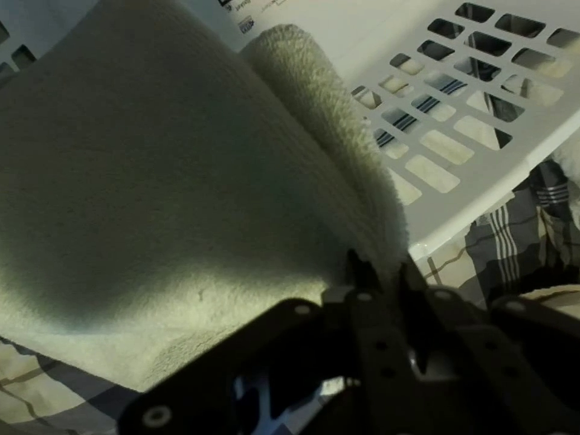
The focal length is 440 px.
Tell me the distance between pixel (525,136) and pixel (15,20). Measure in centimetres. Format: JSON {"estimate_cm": 46.6}
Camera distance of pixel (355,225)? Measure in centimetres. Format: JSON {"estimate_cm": 15.6}
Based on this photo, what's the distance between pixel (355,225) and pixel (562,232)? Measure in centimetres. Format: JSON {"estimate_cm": 81.6}
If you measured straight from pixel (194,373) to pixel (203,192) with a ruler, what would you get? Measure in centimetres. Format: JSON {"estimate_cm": 9.1}
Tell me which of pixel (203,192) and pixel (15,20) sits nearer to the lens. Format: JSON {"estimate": "pixel (203,192)"}
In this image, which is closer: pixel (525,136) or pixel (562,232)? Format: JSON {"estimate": "pixel (525,136)"}
